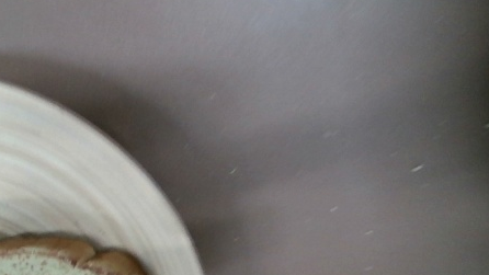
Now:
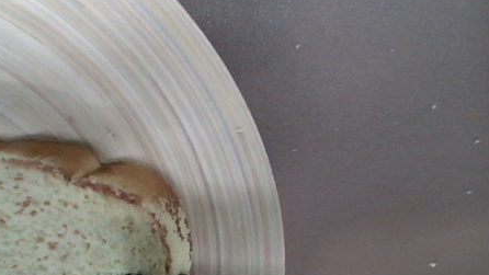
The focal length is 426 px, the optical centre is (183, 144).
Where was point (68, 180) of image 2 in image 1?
[74, 264]
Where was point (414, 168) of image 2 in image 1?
[325, 251]
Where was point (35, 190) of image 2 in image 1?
[53, 271]
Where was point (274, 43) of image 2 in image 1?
[214, 168]
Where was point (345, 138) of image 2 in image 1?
[271, 230]
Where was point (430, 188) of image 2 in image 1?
[339, 266]
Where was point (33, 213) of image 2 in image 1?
out of view
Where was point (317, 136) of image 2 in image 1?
[250, 229]
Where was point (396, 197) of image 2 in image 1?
[313, 272]
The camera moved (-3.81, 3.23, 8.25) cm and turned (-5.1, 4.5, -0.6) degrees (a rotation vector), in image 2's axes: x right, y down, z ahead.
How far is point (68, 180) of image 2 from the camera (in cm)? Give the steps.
Match in image 1: (74, 264)
Lens distortion: small
Corrected for the turn = (74, 264) rotated by (5.1, -4.5, 0.6) degrees = (39, 225)
Parallax in y = 225 - 180 = 45 px
Pixels from centre = 225 - 144 = 81 px
Depth = (focal length * move down - pixels from centre * move ahead) / parallax = (426 * 3.23 - 81 * 8.25) / 45 = (1375.98 - 668.25) / 45 = 707.73 / 45 = 15.7 cm
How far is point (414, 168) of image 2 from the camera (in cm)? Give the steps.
Match in image 1: (325, 251)
Lens distortion: small
Corrected for the turn = (325, 251) rotated by (5.1, -4.5, 0.6) degrees = (286, 211)
Parallax in x = 286 - 414 = -128 px
Pixels from centre = 286 - 183 = 103 px
Depth = (focal length * move right - pixels from centre * move ahead) / parallax = (426 * (-3.81) - 103 * 8.25) / (-128) = (-1623.06 - 849.75) / (-128) = -2472.81 / (-128) = 19.3 cm
